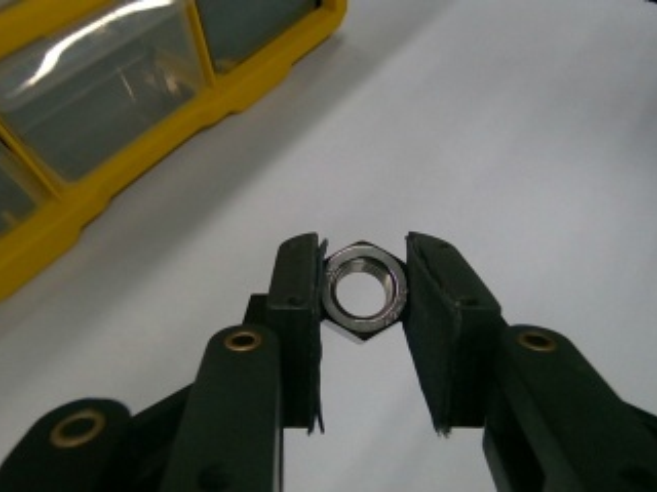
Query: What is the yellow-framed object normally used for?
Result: Storing small parts
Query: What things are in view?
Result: A metal hex nut, a black gripper, and a yellow case with clear panels on a white surface.
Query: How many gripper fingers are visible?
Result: Two
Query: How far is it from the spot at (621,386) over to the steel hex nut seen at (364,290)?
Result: Somewhere around 13 cm.
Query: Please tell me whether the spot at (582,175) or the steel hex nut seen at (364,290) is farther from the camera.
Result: I think the spot at (582,175).
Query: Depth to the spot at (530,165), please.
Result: Roughly 29 cm from the viewpoint.
